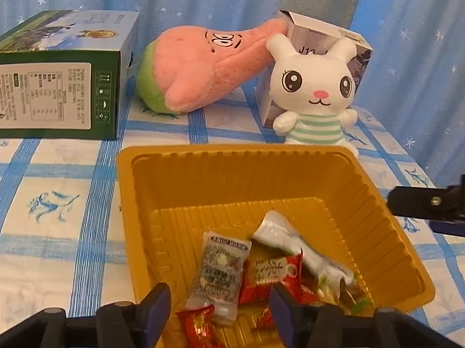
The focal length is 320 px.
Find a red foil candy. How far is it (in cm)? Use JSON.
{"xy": [283, 270], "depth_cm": 26.2}
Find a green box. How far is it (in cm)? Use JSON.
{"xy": [52, 77], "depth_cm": 32.3}
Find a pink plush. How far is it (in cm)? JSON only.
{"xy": [197, 65], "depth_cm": 41.0}
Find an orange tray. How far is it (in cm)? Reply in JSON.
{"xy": [178, 193], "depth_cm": 32.8}
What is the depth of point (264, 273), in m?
0.27
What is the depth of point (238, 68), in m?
0.44
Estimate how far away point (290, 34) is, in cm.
40.2
